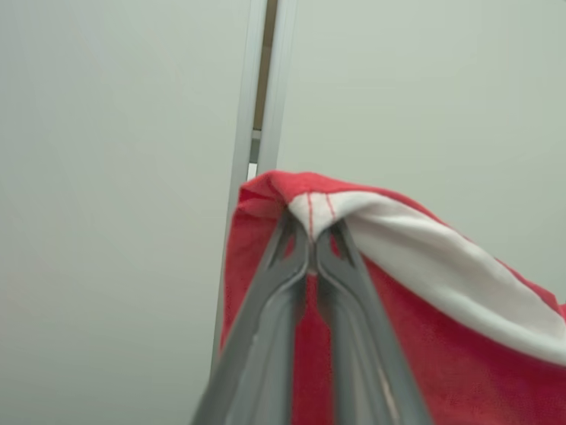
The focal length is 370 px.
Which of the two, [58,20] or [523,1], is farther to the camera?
[523,1]

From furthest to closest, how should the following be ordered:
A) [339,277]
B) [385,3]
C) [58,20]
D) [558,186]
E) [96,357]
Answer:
[558,186] → [385,3] → [96,357] → [58,20] → [339,277]

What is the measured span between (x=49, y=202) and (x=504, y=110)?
104.9cm

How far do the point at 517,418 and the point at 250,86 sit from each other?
685 millimetres

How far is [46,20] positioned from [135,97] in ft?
0.591

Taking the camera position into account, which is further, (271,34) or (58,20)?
(271,34)

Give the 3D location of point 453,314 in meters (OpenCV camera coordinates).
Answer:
(0.049, 0.029, 0.107)

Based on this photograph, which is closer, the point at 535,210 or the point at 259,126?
the point at 259,126

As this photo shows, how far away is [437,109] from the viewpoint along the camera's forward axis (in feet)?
2.818

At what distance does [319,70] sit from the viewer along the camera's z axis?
753 millimetres

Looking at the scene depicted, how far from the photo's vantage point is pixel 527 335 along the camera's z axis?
113mm

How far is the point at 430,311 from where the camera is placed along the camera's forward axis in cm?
11.0

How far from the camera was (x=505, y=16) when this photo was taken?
90.1 centimetres

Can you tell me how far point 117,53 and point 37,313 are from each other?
46.3 cm

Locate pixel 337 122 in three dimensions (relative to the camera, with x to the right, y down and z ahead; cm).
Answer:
(11.6, -19.3, 77.9)

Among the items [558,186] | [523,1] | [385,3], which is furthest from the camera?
[558,186]

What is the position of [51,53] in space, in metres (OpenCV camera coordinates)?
(-0.383, -0.262, 0.605)

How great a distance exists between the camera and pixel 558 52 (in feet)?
3.214

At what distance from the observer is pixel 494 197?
3.092 ft

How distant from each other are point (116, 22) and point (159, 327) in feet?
1.805

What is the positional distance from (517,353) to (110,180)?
665 mm

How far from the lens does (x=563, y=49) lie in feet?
3.230

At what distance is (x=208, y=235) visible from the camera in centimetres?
72.2
